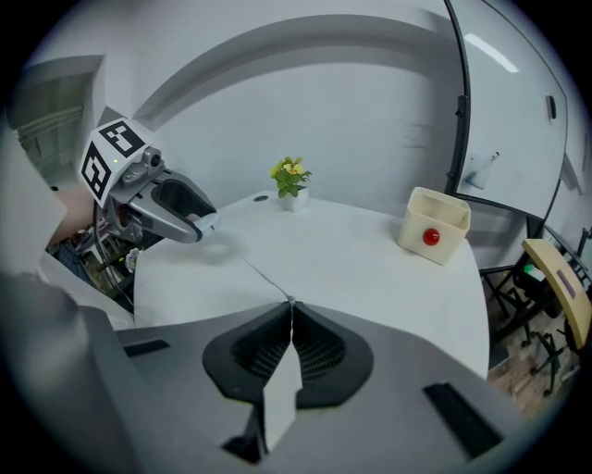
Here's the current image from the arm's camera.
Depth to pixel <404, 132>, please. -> about 47.7 cm
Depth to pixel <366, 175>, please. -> about 64.4 cm
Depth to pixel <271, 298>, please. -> about 20.5 cm
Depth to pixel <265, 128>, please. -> about 58.8 cm
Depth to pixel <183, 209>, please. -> about 19.3 cm
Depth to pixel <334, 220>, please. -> about 37.2 cm
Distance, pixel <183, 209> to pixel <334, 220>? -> about 34.0 cm
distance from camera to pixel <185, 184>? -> about 17.7 cm
